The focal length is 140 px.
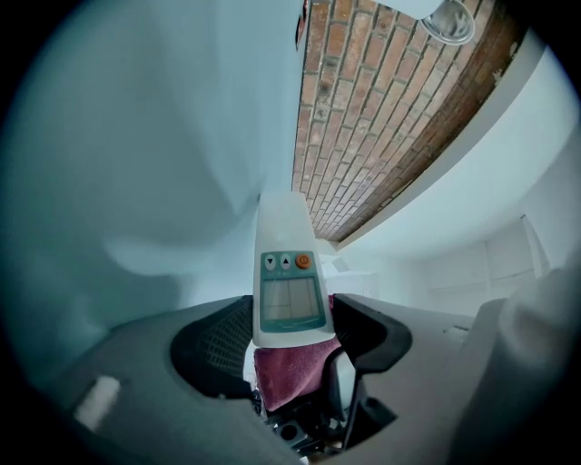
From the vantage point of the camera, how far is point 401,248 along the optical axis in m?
1.278

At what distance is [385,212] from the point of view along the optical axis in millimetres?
817

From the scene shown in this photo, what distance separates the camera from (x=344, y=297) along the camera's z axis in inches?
3.15

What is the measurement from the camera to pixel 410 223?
0.794m

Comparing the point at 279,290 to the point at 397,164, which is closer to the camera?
the point at 279,290

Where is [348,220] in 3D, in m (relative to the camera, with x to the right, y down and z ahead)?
(0.468, -0.074, 1.142)

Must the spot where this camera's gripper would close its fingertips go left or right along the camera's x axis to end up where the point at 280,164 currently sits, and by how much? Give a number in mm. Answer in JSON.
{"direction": "left", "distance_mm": 41}

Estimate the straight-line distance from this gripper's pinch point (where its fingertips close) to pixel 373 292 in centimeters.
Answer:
212.3

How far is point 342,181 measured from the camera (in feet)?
2.428

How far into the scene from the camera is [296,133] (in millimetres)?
517

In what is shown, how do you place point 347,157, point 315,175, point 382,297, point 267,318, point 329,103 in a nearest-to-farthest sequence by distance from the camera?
point 267,318, point 329,103, point 347,157, point 315,175, point 382,297

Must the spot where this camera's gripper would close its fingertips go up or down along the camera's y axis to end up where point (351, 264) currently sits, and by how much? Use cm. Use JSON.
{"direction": "down", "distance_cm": 40.2}

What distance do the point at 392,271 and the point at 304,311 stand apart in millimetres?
2203

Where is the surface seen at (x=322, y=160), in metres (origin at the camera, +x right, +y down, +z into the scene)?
(0.140, -0.337, 0.628)

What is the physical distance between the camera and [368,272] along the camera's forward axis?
162.3 centimetres

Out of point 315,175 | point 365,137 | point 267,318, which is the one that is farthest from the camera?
point 315,175

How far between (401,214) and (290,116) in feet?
2.671

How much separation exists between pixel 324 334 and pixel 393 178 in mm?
849

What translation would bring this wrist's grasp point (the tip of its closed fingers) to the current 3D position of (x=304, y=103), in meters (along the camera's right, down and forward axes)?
(0.029, -0.502, 0.282)

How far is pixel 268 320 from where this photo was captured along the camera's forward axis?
8.0 cm

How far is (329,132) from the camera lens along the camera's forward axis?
48.7 centimetres

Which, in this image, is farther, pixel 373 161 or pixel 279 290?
pixel 373 161

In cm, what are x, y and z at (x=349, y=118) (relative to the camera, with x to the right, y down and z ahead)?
(20.8, -41.9, 41.8)

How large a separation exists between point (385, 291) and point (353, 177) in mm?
1716

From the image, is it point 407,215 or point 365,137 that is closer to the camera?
point 365,137

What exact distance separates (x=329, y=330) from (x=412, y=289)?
2587mm
